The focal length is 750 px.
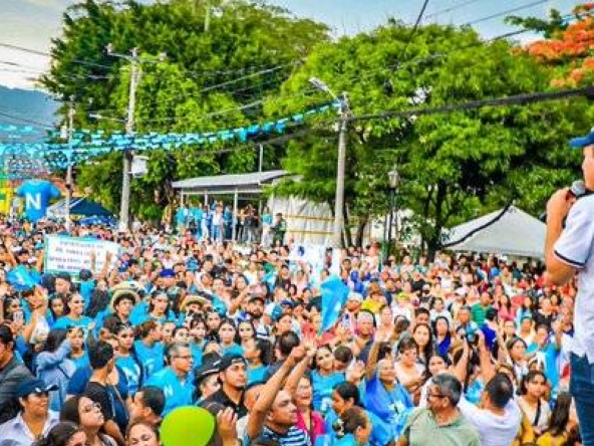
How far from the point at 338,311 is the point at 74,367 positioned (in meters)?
3.10

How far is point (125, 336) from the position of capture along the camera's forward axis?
7.42 metres

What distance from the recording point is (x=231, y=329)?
8.51m

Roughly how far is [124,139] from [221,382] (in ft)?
56.7

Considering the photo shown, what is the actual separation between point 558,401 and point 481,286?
979cm

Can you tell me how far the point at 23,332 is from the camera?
8428 millimetres

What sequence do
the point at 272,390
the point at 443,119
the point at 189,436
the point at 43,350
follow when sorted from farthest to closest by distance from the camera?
the point at 443,119
the point at 43,350
the point at 272,390
the point at 189,436

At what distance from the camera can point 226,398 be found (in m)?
5.82

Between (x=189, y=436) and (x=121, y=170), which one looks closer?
(x=189, y=436)

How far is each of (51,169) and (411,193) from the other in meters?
45.1

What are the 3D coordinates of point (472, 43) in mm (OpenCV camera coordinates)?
(5536, -5662, 23581)

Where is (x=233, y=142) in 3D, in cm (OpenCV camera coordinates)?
(-309, -395, 3734)

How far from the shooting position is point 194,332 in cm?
822

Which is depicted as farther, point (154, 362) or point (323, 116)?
point (323, 116)

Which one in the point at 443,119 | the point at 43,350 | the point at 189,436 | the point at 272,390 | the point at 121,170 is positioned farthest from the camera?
the point at 121,170

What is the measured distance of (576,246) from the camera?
2456 mm

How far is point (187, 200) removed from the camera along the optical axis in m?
39.9

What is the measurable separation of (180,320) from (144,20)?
1417 inches

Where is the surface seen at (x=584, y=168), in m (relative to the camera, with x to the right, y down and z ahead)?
(1.05, -0.20, 2.69)

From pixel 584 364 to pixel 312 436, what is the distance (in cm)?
351

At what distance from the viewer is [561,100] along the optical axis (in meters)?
22.5

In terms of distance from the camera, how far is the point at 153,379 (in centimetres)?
707
